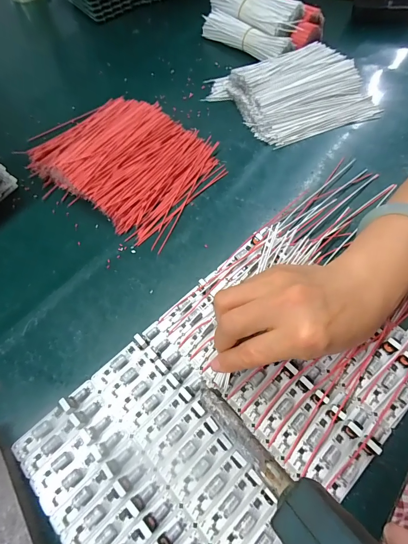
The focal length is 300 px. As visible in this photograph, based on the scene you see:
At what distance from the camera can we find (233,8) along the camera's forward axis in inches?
18.37

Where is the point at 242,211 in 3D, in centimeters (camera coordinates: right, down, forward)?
(4.2, -6.7, 33.7)

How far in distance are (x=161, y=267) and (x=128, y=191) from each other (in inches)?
3.81

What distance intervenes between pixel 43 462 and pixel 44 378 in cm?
6.3

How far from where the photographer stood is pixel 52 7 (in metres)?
0.600

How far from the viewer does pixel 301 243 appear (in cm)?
31.0

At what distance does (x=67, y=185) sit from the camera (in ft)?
1.101

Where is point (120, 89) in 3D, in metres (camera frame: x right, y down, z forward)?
(-0.123, -0.271, 0.452)

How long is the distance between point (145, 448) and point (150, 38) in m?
0.594

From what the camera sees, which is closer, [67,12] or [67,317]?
[67,317]

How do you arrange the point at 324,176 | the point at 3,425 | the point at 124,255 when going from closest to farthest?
the point at 3,425, the point at 124,255, the point at 324,176

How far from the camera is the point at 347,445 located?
229 millimetres

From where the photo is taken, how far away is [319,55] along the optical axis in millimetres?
412

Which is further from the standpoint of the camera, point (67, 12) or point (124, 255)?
point (67, 12)

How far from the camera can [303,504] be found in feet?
0.434

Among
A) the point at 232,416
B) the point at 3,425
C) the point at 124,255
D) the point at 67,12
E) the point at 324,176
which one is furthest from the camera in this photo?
the point at 67,12

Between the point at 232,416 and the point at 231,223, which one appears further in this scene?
the point at 231,223

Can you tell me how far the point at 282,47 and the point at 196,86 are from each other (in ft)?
0.426

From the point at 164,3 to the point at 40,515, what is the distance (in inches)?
29.00

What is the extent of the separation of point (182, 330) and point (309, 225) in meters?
0.171

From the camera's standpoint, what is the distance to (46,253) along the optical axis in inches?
12.62

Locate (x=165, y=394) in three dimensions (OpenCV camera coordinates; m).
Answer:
(-0.031, 0.101, 0.251)

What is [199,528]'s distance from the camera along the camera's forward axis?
8.28 inches
